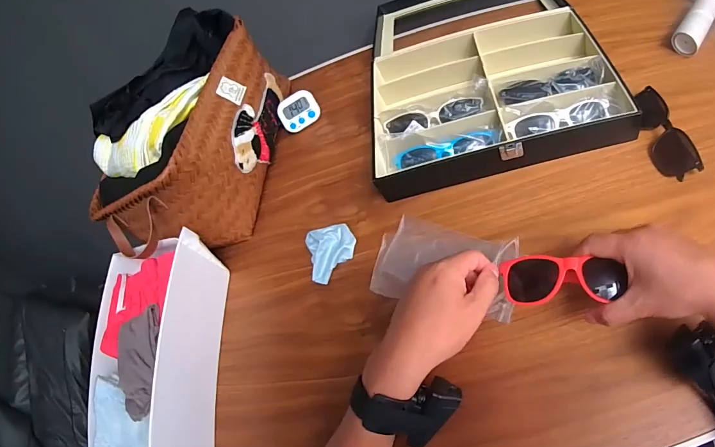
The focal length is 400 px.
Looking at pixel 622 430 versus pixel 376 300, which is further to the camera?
pixel 376 300

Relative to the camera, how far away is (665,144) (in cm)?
36.1

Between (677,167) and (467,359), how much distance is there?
1.083 ft

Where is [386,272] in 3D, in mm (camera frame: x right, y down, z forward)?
(33, 57, 453)

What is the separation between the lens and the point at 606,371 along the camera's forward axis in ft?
0.979

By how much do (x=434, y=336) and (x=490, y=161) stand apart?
0.425m

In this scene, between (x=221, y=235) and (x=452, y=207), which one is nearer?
(x=452, y=207)

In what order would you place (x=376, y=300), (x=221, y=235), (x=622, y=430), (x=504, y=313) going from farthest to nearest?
(x=221, y=235) > (x=376, y=300) > (x=504, y=313) > (x=622, y=430)

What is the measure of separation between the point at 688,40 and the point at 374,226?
0.542 metres

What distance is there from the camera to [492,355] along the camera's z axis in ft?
1.168

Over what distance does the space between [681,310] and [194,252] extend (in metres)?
0.558

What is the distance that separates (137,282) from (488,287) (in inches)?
20.36

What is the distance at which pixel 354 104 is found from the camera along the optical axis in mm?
625

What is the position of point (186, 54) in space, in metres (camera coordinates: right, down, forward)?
(-0.303, -0.277, 0.582)

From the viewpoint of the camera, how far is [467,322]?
0.992 feet

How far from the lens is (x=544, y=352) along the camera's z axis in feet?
1.099

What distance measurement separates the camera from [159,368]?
420 mm

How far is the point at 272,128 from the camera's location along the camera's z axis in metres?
0.633

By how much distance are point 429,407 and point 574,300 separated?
180mm

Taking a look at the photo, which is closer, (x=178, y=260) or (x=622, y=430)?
(x=622, y=430)

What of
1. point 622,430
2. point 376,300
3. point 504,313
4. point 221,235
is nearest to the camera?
point 622,430

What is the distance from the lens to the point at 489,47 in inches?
21.02

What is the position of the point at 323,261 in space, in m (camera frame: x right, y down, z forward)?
(-0.044, 0.047, 0.495)
